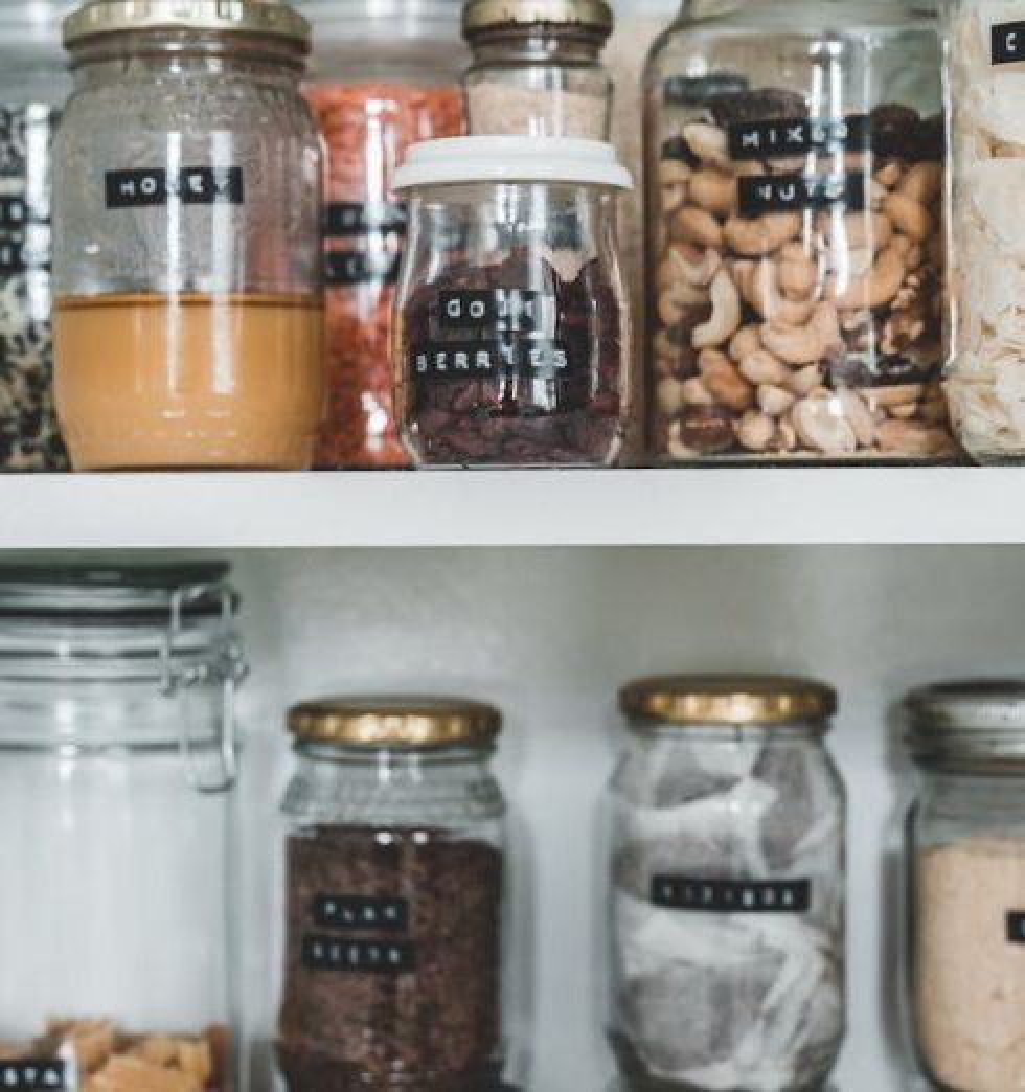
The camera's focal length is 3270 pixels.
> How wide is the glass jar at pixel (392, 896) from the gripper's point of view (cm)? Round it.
Around 7 cm.
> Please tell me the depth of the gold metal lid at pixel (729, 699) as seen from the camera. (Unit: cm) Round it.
Around 99 cm.
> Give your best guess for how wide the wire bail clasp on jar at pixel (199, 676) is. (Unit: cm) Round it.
Around 3 cm.
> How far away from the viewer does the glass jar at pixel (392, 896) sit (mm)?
Around 989 mm.
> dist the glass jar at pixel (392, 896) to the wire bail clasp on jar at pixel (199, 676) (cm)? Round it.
Around 9 cm.
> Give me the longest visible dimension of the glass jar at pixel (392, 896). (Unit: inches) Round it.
Around 5 in.
